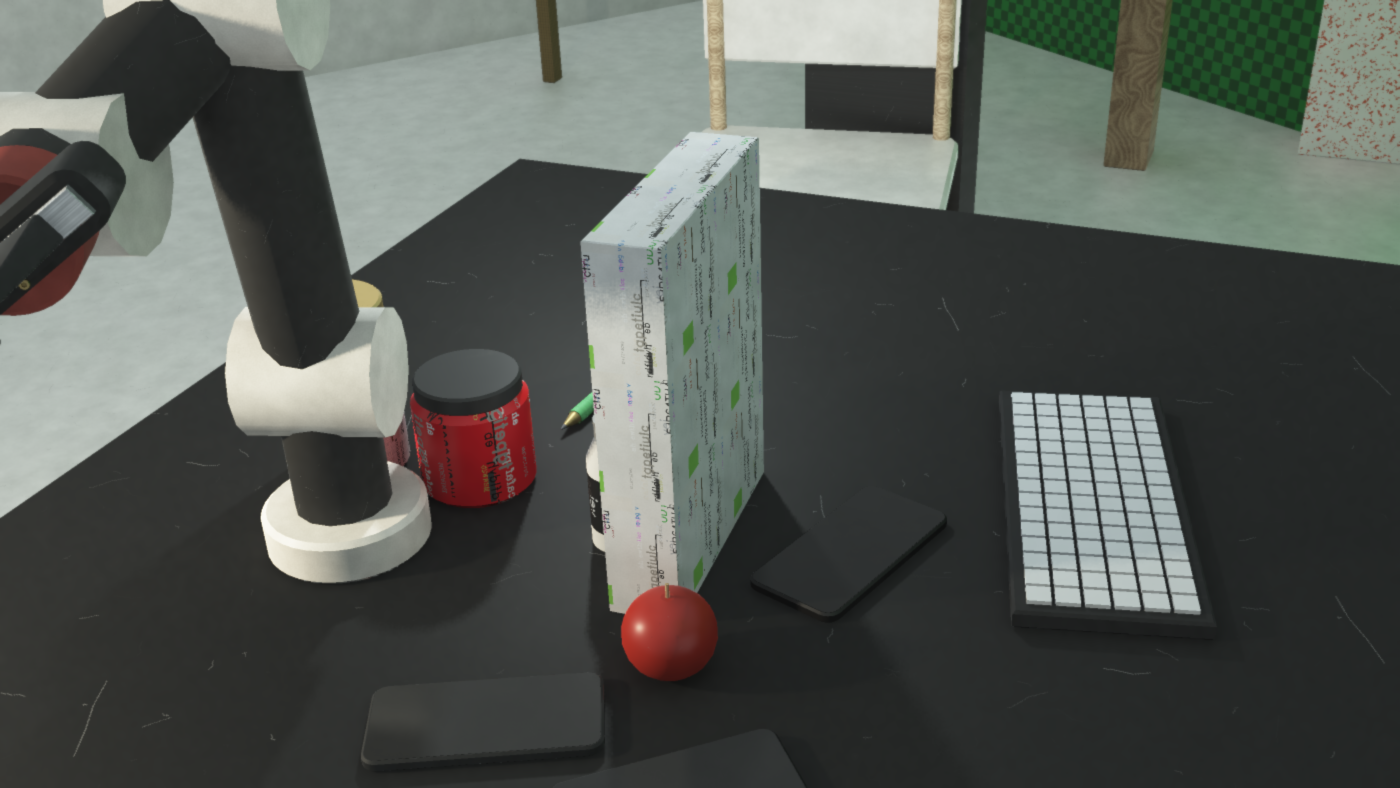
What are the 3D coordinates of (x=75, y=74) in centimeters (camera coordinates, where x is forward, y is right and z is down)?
(79.6, -34.0, -17.4)

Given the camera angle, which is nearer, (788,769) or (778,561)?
(788,769)

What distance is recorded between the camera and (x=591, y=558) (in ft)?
3.47

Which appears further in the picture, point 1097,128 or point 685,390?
point 1097,128

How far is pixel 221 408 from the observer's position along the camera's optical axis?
126.8 centimetres

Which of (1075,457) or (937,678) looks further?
(1075,457)

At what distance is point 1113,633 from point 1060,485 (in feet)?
0.50

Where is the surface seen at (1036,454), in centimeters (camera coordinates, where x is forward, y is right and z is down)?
(112.7, 25.9, 4.7)

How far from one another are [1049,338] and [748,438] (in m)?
0.38

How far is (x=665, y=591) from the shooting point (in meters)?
0.92

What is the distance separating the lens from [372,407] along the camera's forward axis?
38.50 inches

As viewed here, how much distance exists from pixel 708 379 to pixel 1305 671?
16.65 inches

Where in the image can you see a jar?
(473, 428)

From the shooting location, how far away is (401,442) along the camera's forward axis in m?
1.16

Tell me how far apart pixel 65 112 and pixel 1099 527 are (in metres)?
0.72

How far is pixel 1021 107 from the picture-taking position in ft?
13.01

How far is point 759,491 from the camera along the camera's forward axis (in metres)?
1.13

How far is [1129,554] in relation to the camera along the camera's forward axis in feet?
3.31
